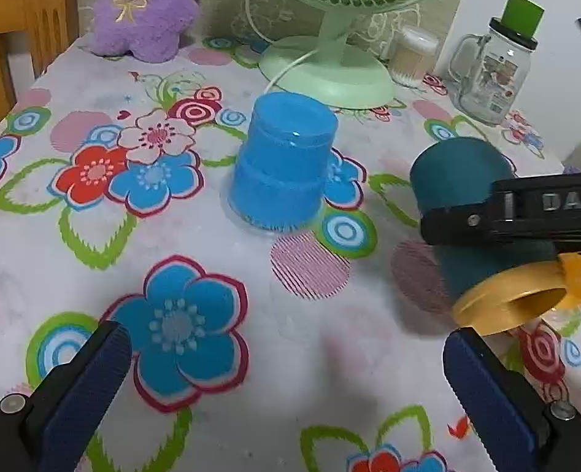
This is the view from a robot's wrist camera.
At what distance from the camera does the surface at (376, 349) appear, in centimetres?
Roughly 21.8 centimetres from the viewpoint.
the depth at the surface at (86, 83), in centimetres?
Looks like 34.8 centimetres.
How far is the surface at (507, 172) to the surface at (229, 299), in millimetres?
Looks like 180 millimetres.
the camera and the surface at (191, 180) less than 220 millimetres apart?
no
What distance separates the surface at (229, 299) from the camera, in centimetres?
Looks like 22.3 centimetres.
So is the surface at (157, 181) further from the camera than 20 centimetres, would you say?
yes
